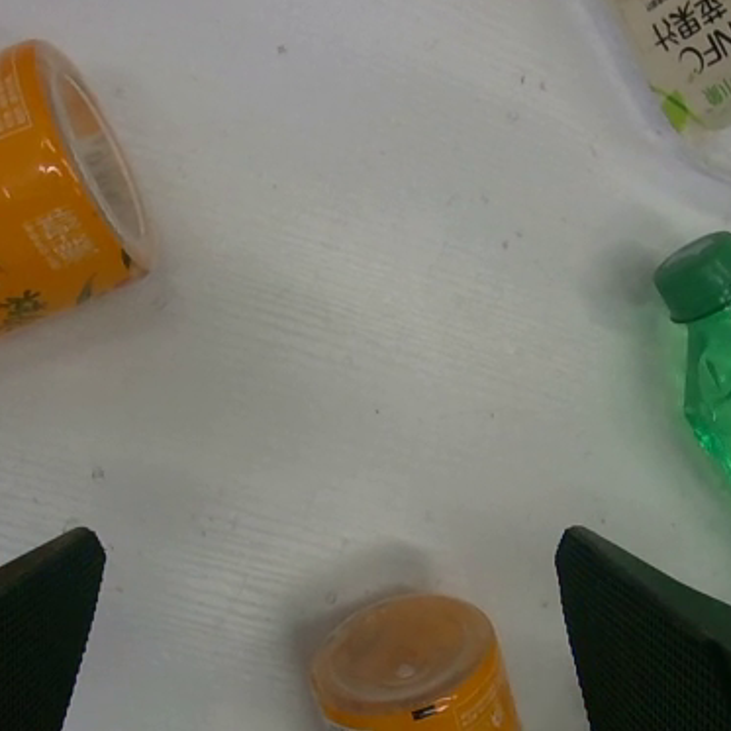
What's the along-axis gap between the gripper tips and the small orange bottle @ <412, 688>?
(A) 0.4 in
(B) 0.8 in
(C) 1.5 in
(B) 0.8 in
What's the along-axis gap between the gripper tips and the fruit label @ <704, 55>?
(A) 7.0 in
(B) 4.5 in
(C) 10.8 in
(A) 7.0 in
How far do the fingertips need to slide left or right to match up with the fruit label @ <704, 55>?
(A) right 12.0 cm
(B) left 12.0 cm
(A) right 12.0 cm
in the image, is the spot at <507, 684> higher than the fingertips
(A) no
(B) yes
(A) no
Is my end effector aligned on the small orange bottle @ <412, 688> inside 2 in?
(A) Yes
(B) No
(B) No
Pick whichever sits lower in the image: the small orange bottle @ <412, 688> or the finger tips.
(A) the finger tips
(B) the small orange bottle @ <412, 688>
(B) the small orange bottle @ <412, 688>
